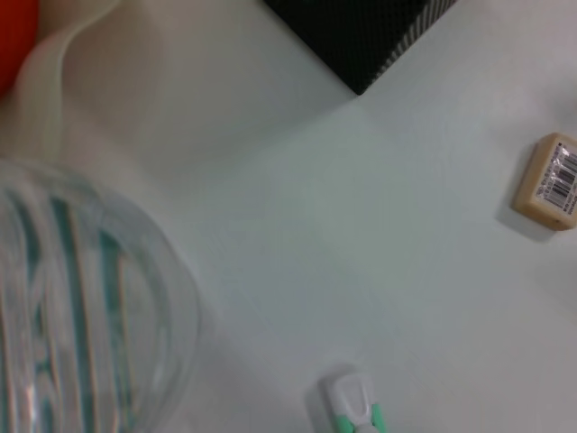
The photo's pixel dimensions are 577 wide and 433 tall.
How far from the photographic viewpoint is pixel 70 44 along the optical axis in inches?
8.38

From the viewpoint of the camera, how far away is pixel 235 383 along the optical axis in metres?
0.201

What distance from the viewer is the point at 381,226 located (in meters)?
0.217

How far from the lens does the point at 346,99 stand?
8.81 inches

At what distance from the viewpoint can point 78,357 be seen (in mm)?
180

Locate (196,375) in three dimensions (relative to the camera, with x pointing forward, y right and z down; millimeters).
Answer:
(200, -31, 57)

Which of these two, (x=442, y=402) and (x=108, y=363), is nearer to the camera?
(x=108, y=363)

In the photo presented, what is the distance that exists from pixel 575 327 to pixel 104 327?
0.591ft

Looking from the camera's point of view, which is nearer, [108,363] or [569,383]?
[108,363]

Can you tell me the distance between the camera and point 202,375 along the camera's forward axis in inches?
7.88

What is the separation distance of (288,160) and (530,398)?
132 mm

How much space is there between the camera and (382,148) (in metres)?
0.223

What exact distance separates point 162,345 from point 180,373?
0.042 ft

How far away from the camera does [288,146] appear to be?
21.8 centimetres

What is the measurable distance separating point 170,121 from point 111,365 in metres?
0.092

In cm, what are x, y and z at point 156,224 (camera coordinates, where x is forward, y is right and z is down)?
(20.6, -4.7, 0.2)

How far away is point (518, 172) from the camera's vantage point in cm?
22.8

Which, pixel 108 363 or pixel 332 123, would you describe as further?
pixel 332 123

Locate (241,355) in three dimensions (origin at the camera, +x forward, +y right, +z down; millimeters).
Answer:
(203, -15, 50)

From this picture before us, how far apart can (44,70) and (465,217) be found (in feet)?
0.529

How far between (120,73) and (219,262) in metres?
0.082
